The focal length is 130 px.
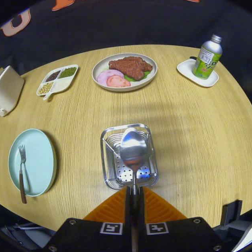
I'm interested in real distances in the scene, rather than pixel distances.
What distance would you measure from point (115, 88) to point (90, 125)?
129 mm

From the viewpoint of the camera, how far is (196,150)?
10.29 inches

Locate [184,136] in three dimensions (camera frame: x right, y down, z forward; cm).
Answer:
(13.3, 2.6, 28.0)

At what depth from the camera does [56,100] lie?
38.8 cm

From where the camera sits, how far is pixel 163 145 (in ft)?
0.907

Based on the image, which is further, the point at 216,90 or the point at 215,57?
the point at 216,90

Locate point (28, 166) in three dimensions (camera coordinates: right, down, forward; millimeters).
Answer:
(-286, 125, 284)

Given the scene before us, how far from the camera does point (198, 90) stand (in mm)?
340

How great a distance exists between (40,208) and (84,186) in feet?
0.605

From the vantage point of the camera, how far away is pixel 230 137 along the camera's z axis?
0.261 meters

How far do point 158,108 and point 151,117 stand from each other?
0.035m

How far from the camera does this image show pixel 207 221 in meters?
0.173

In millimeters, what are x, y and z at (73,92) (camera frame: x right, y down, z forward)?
(-173, -127, 391)

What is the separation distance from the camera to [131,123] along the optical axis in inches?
12.21

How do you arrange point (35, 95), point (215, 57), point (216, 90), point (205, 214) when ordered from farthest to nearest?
1. point (35, 95)
2. point (216, 90)
3. point (215, 57)
4. point (205, 214)

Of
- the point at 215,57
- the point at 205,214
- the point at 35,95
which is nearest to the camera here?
the point at 205,214

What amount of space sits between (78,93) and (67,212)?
38.9 cm

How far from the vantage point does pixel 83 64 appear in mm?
468

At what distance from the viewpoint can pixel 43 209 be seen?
9.11 inches

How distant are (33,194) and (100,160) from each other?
0.753 ft

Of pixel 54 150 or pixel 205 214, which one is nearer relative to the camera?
pixel 205 214

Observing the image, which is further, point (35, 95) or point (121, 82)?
point (35, 95)

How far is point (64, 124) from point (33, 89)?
1.095 feet
